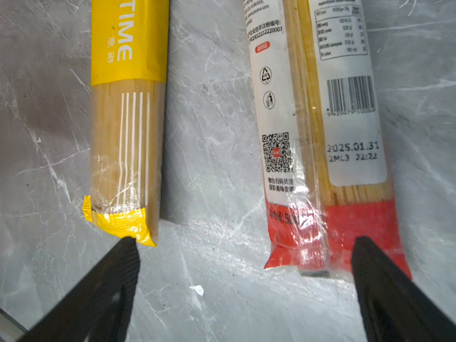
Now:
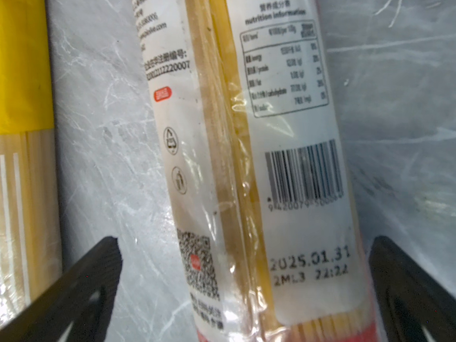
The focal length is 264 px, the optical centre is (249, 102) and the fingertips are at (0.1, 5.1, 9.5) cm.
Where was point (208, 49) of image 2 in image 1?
[294, 20]
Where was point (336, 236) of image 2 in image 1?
[370, 134]
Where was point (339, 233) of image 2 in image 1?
[372, 133]
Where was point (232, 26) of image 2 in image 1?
[310, 7]
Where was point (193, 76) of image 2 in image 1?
[284, 35]
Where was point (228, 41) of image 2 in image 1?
[306, 16]
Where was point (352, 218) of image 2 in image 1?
[381, 129]
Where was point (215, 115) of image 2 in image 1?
[296, 59]
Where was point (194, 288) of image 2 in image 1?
[272, 172]
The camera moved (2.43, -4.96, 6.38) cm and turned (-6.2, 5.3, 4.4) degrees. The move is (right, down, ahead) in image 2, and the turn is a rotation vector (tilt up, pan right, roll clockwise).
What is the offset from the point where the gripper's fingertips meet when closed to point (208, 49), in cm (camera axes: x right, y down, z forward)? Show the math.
In image 1: (294, 20)
Lens distortion: small, but non-square pixels can throw off triangulation
Depth ≈ 10.0 cm
Right of the camera = (x - centre x) * depth / focal length = (208 - 249) * 10.0 / 264 = -1.6 cm
Down from the camera = (y - centre y) * depth / focal length = (49 - 102) * 10.0 / 264 = -2.0 cm
From the fingertips = (right, down, depth) - fingertips = (-1.6, -2.0, 10.0) - (0.1, 5.1, 9.5) = (-1.7, -7.1, 0.5) cm
Is that point where the fingertips would close? no
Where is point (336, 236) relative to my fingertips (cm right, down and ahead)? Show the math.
In image 1: (370, 134)
Lens distortion: small
Without the rotation = (370, 134) rotated by (6.2, -5.3, -4.4) degrees = (342, 97)
Shift in y = 97 - 236 = -139 px
Pixels from centre = 97 - 102 = -5 px
Depth = (focal length * move down - pixels from centre * move ahead) / shift = (264 * (-4.96) - (-5) * 6.38) / (-139) = (-1309.44 - (-31.9)) / (-139) = -1277.54 / (-139) = 9.2 cm
Right of the camera ≈ 3.0 cm
Down from the camera ≈ 4.4 cm
From the fingertips = (right, down, depth) - fingertips = (3.0, 4.4, 9.2) - (0.1, 5.1, 9.5) = (2.9, -0.7, -0.3) cm
Is that point where the fingertips would close? maybe
